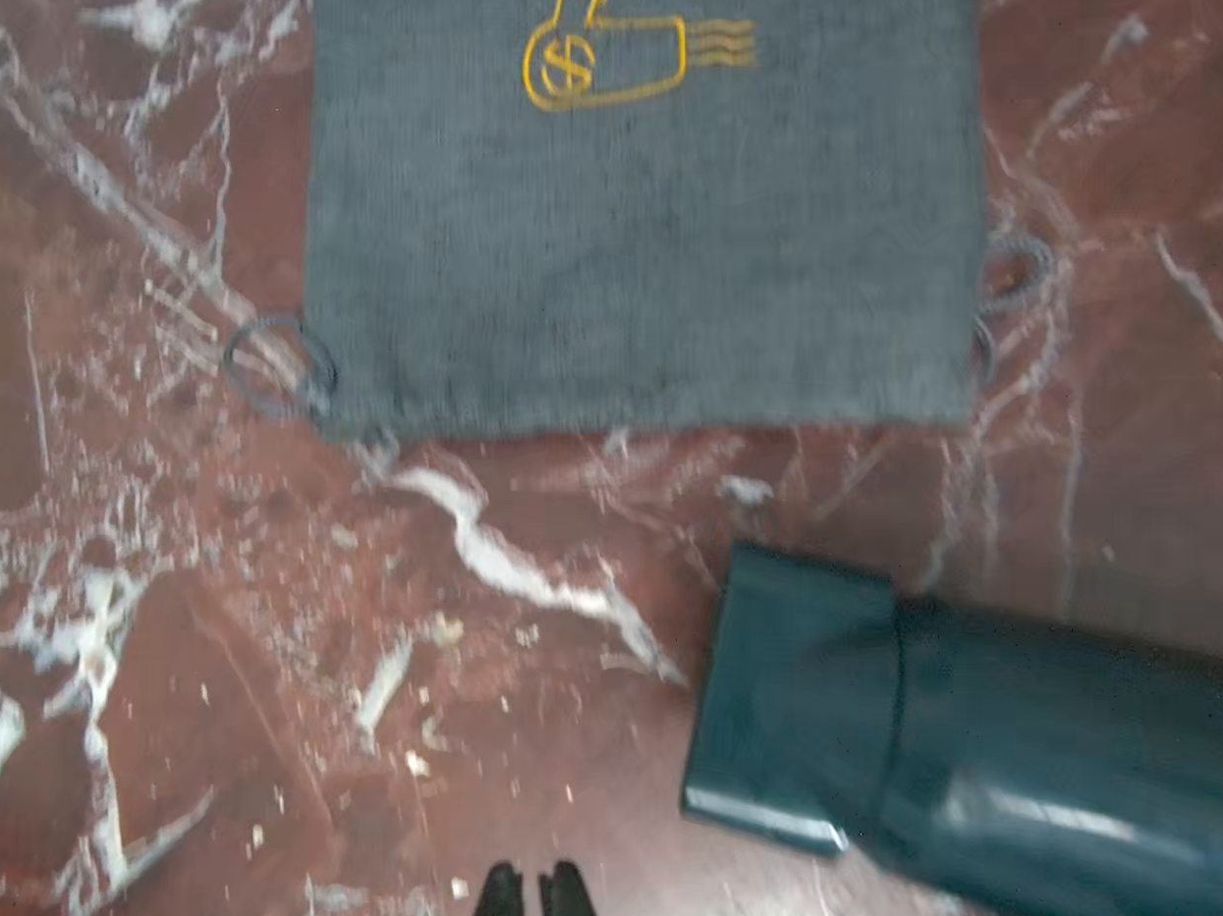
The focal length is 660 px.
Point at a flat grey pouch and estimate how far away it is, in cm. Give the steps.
Location: (642, 228)
Edges: (308, 190), (984, 190)
Size in the image = 984 - 308 = 676 px
Real size ≈ 20.6 cm
Depth = focal length * real size / size in the image = 660 * 20.6 / 676 = 20.1 cm
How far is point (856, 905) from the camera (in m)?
0.20
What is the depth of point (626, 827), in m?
0.21
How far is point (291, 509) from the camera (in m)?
0.24
